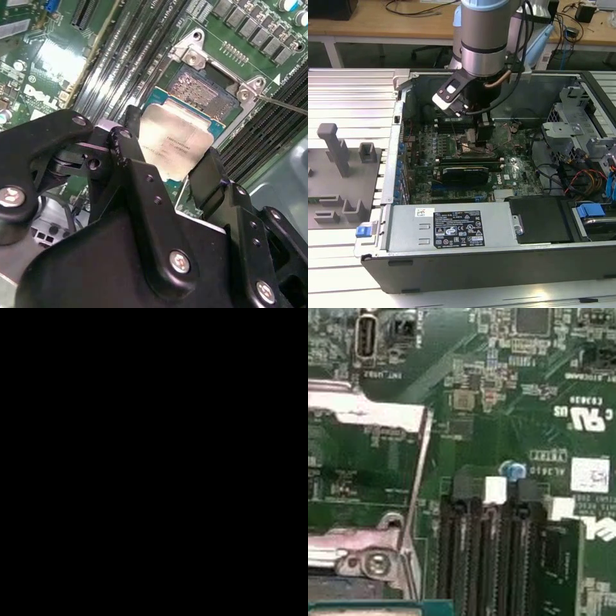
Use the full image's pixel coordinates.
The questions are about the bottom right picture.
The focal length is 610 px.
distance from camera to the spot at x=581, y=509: 8.7 inches
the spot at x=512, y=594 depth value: 8.3 inches
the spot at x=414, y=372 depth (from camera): 8.2 inches
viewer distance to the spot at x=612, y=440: 8.8 inches
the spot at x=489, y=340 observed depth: 8.5 inches
